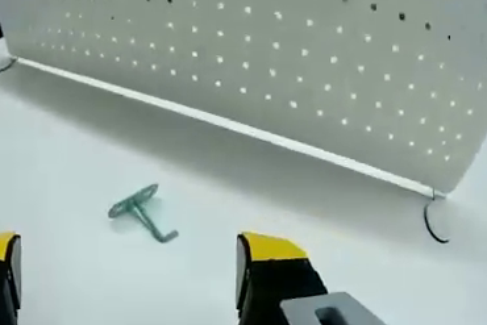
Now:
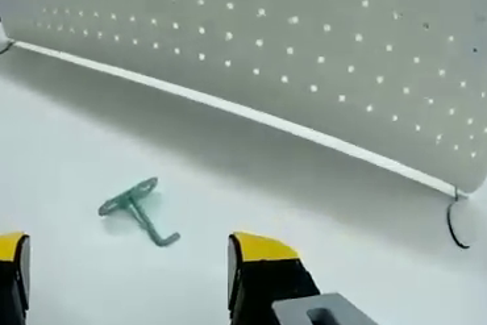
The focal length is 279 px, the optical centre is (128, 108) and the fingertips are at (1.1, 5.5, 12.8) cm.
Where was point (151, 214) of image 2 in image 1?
[154, 216]
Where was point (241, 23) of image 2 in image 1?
[230, 47]
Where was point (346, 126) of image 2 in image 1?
[327, 138]
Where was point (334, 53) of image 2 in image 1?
[315, 72]
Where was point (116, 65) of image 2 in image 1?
[116, 83]
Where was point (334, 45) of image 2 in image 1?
[315, 65]
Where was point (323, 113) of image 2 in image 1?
[305, 127]
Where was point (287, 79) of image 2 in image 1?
[271, 97]
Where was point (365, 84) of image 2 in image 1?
[341, 100]
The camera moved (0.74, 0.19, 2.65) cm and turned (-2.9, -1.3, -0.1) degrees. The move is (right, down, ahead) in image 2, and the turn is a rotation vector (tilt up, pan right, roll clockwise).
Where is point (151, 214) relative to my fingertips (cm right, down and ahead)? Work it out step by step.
In image 1: (154, 216)
Lens distortion: too large to triangulate
Depth: about 17.6 cm
Right of the camera: about 1.6 cm
Down from the camera: about 7.1 cm
From the fingertips = (right, down, depth) - fingertips = (1.6, 7.1, 17.6) - (1.1, 5.5, 12.8) = (0.5, 1.6, 4.8) cm
Between the fingers? no
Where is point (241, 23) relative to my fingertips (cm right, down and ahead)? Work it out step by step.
In image 1: (230, 47)
Lens distortion: too large to triangulate
Depth: about 19.8 cm
Right of the camera: about 8.8 cm
Down from the camera: about -6.7 cm
From the fingertips = (right, down, depth) - fingertips = (8.8, -6.7, 19.8) - (1.1, 5.5, 12.8) = (7.7, -12.2, 7.0) cm
Between the fingers? no
